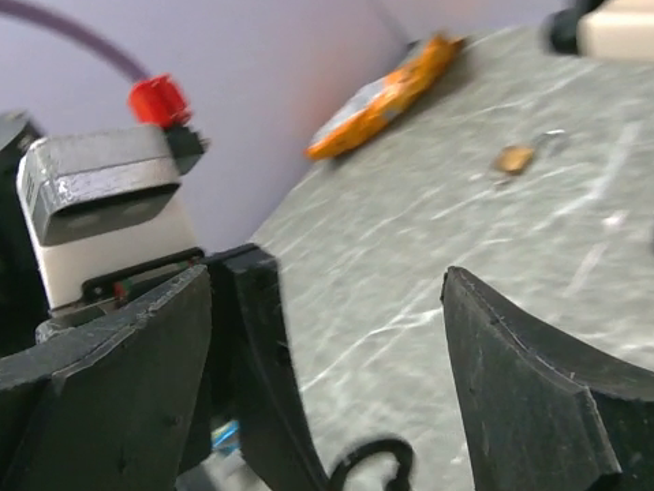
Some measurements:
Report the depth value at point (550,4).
about 685 mm

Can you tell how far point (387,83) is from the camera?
about 752 mm

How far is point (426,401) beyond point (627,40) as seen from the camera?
about 214 mm

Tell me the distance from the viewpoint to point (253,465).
about 250 mm

